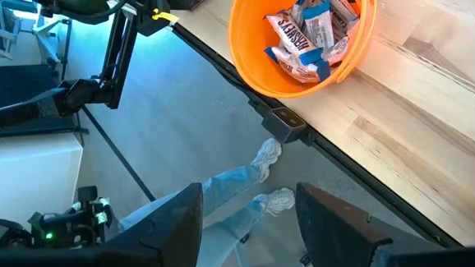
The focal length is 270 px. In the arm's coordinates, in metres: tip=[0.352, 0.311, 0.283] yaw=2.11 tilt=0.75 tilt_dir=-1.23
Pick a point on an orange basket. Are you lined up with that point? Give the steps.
Orange basket: pixel (252, 36)
Where the gripper would land if lowered vertically: (399, 124)
Offset right in the image ≈ -0.154 m
Offset up in the image ≈ 0.104 m
Image right, in the arm's axes = (cos(yaw), sin(yaw)) = (cos(2.11), sin(2.11)) = (-0.513, 0.858)
Image up, in the arm's axes = (-sin(yaw), cos(yaw)) = (-0.858, -0.513)
Move = offset right × image right + offset up × image up = -0.154 × (-0.513, 0.858) + 0.104 × (-0.858, -0.513) = (-0.010, -0.185) m
Target = tip + move = (0.352, 0.311) + (-0.010, -0.185) = (0.342, 0.126) m
Distance to move = √((-0.010)² + (-0.185)²) = 0.185 m
Lined up (within 0.02 m)? 0.185 ≥ 0.02, so no
